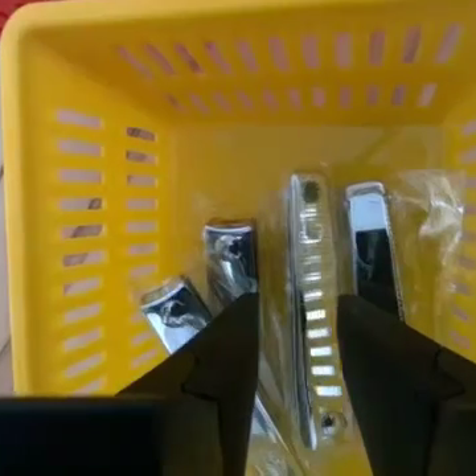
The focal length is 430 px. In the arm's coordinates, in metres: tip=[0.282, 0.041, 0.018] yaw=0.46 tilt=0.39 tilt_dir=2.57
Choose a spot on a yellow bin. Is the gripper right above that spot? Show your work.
Yellow bin: at (173, 97)
Where the gripper would land: (304, 311)
Error right in the image ≈ -0.034 m
Error up in the image ≈ 0.058 m
Image right, in the arm's axes = (cos(yaw), sin(yaw)) = (cos(0.46), sin(0.46)) = (0.896, 0.444)
Image up, in the arm's axes = (-sin(yaw), cos(yaw)) = (-0.444, 0.896)
Move = error right · image right + error up · image up = -0.034 · (0.896, 0.444) + 0.058 · (-0.444, 0.896) = (-0.056, 0.037) m
New position = tip + move = (0.282, 0.041) + (-0.056, 0.037) = (0.226, 0.078) m
Length of the move = √((-0.056)² + 0.037²) = 0.067 m
Lined up (within 0.02 m)? 0.067 ≥ 0.02, so no
